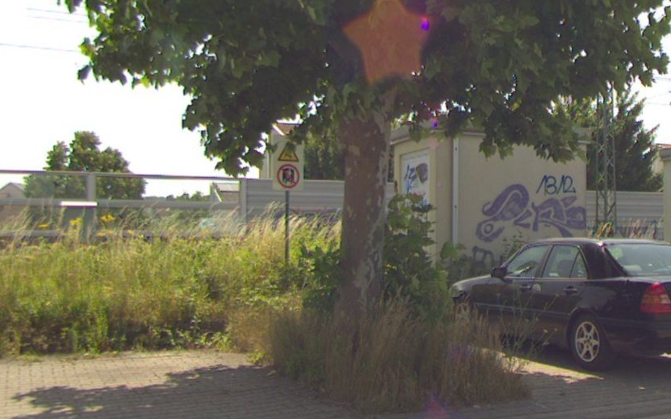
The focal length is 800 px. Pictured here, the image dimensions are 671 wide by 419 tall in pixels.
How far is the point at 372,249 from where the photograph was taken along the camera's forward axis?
796 centimetres

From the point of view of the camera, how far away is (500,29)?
6.53m

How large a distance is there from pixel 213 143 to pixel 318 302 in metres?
2.26

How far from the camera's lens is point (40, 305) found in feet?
32.8

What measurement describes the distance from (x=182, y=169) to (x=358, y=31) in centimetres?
2126

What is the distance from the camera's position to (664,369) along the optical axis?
7.83 meters

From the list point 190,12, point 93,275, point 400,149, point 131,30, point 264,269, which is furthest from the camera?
point 400,149

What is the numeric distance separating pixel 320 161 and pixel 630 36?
27.6m

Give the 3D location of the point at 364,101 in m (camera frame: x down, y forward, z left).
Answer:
(-0.93, 7.20, -0.27)

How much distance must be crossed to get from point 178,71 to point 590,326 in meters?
4.93

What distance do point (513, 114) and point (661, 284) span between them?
2.35m

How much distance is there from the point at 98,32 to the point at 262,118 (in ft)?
6.16

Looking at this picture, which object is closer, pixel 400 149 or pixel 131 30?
pixel 131 30

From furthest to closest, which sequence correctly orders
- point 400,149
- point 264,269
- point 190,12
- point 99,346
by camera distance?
1. point 400,149
2. point 264,269
3. point 99,346
4. point 190,12

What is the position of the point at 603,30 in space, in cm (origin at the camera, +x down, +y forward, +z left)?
(-166, 743, -257)

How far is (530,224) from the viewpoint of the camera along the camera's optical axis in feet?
44.2

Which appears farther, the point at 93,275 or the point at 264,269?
the point at 264,269

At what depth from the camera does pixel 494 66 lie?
665 cm

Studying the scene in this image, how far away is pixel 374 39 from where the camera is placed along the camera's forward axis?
8.24 meters

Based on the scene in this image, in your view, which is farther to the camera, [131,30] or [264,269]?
[264,269]

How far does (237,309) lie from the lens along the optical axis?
32.2ft

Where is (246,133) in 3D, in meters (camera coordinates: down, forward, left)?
(-0.81, 9.12, 0.96)

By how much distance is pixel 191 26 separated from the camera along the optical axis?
699 centimetres
